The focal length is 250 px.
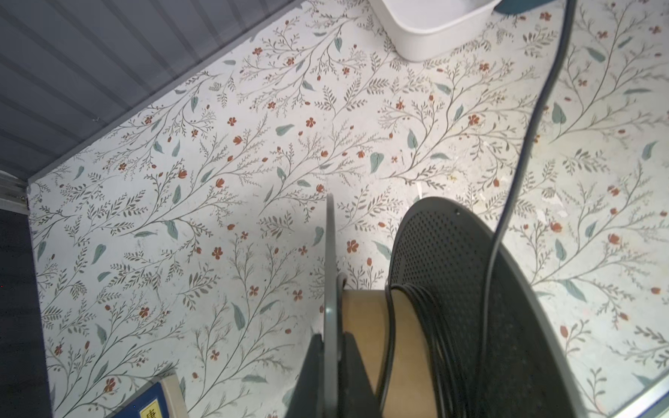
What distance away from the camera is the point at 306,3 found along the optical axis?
0.489 m

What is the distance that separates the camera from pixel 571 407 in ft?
0.213

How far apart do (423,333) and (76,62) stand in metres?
0.623

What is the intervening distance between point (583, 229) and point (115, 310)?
2.063 feet

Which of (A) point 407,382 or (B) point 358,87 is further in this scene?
(B) point 358,87

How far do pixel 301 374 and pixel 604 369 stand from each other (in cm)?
35.8

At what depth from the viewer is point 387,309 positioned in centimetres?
13.4

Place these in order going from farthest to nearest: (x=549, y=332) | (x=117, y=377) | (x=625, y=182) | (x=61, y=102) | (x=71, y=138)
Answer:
(x=71, y=138) → (x=61, y=102) → (x=117, y=377) → (x=625, y=182) → (x=549, y=332)

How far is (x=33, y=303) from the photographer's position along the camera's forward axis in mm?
414

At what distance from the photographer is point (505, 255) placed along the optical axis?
0.091 m

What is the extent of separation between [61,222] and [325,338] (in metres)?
0.585

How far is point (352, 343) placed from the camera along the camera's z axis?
0.088 m

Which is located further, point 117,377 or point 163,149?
point 163,149

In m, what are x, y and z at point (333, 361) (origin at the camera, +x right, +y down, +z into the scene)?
(0.000, 0.040, 0.072)

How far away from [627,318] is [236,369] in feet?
1.449

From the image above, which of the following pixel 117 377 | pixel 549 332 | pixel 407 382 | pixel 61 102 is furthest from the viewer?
pixel 61 102

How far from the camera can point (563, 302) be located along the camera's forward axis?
0.285 meters

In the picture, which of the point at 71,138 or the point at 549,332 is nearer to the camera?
the point at 549,332

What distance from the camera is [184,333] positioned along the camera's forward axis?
1.120ft

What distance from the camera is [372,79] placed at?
1.350 ft

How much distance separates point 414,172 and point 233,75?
36.8 centimetres

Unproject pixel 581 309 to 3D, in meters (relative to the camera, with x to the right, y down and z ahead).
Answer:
(0.270, 0.102, 0.281)

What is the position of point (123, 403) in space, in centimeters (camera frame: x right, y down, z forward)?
(-27.4, 23.6, 32.8)
